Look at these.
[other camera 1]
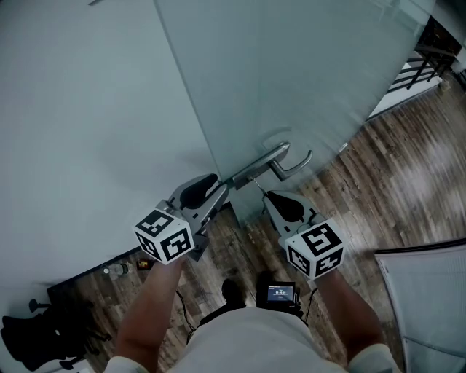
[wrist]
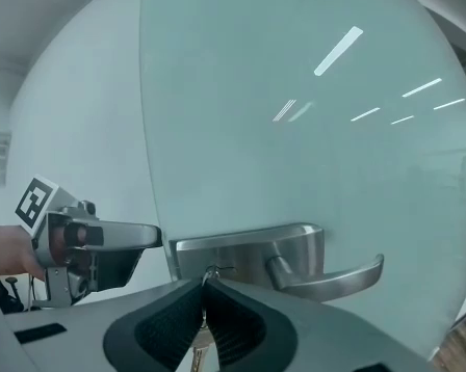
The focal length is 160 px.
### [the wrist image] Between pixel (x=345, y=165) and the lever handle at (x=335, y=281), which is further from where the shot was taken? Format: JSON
{"estimate": "pixel (x=345, y=165)"}

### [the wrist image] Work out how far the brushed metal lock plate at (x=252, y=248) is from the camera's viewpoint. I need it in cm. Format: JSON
{"estimate_cm": 15.0}

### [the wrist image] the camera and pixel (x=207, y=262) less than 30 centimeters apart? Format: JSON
{"estimate": true}

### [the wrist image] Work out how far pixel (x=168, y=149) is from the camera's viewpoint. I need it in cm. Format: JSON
{"estimate_cm": 16.7}

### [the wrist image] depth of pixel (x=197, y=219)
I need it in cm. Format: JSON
{"estimate_cm": 16.8}

